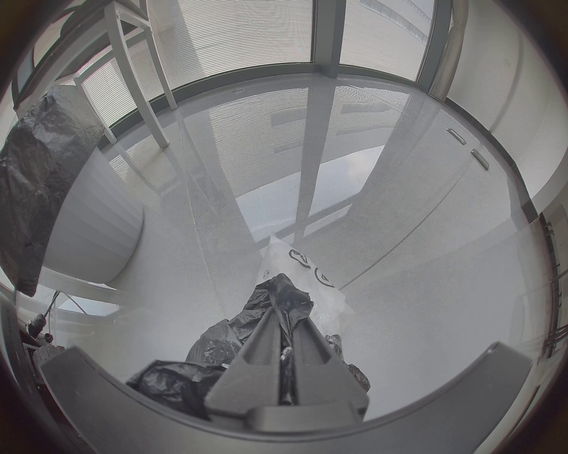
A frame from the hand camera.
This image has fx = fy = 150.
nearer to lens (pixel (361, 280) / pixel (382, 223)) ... Pixel (361, 280)
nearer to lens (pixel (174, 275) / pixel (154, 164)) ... Pixel (174, 275)
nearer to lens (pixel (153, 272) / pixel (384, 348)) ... Pixel (384, 348)
